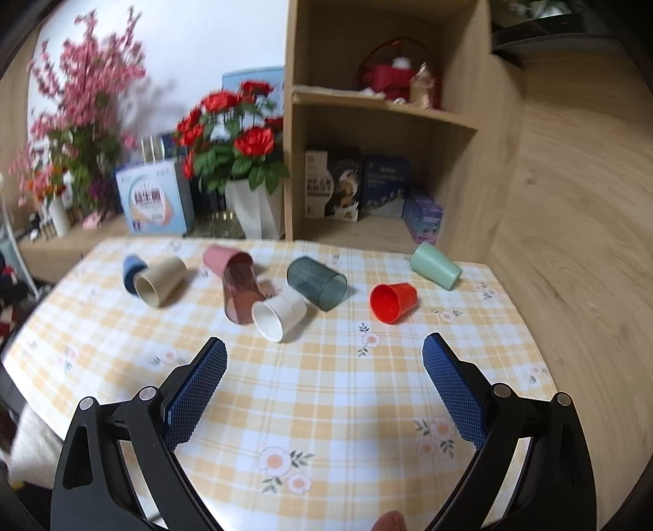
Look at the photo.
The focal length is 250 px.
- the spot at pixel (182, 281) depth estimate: 20 inches
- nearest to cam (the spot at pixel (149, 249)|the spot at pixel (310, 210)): the spot at pixel (149, 249)
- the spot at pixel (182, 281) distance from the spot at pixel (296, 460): 17 inches
